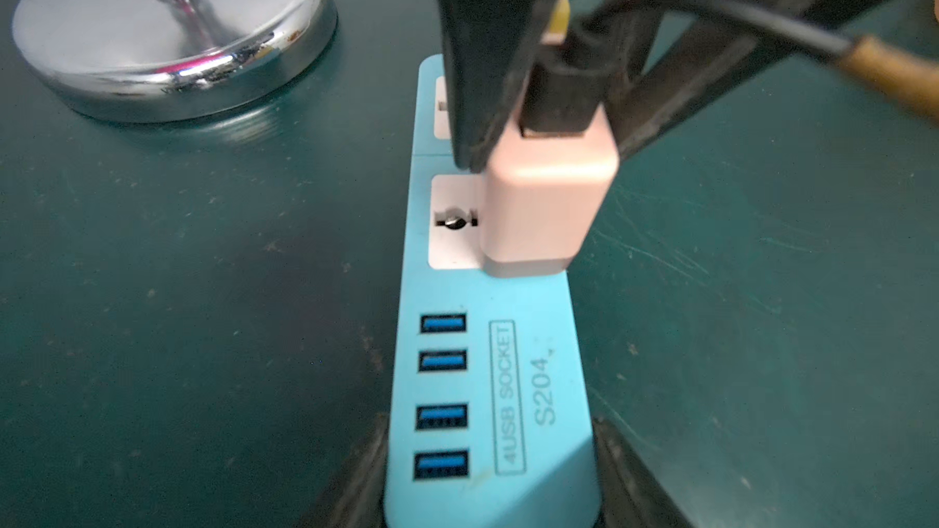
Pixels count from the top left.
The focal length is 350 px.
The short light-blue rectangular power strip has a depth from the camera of seven centimetres.
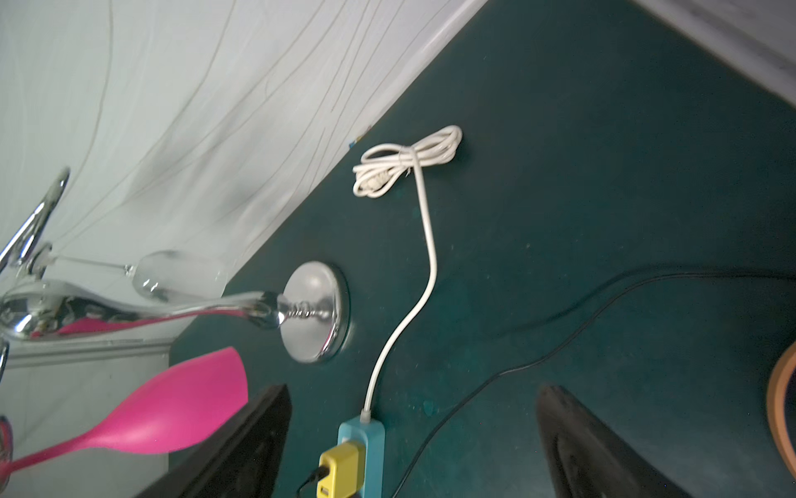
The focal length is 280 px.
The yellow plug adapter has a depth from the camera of thirty centimetres.
